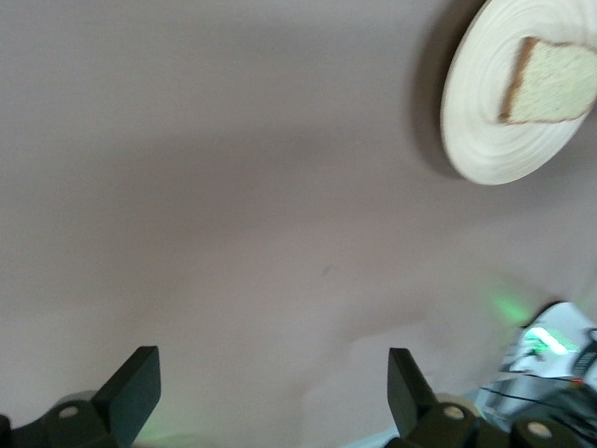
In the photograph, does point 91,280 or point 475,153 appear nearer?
point 91,280

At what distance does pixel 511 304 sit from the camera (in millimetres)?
862

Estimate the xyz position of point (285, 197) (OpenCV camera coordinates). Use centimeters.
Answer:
(-1.7, -3.5, 51.0)

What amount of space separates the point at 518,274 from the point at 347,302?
0.418 m

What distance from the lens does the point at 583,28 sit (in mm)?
533

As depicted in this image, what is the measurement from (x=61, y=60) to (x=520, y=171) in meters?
0.628

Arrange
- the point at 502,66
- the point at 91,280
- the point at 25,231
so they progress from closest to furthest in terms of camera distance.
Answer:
the point at 25,231, the point at 91,280, the point at 502,66

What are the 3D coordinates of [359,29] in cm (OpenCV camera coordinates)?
(7.0, -22.3, 44.3)

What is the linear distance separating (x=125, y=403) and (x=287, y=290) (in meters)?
0.468

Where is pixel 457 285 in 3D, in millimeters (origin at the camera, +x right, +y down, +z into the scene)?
(308, 119, 748)

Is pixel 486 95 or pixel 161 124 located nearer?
pixel 161 124

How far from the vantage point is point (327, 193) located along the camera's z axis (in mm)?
532

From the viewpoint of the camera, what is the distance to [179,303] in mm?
523

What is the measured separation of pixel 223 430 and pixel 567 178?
2.577 feet

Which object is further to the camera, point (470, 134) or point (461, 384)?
point (461, 384)

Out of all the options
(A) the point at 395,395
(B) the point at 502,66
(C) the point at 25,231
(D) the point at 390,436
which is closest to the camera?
(A) the point at 395,395

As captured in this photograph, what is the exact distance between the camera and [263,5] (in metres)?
0.392

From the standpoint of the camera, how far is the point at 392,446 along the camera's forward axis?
85mm

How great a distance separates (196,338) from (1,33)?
0.417m

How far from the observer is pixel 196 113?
1.366 ft

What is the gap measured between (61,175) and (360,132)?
350 millimetres

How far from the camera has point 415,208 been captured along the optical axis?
1.997 ft

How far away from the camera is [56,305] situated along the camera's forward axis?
456 mm
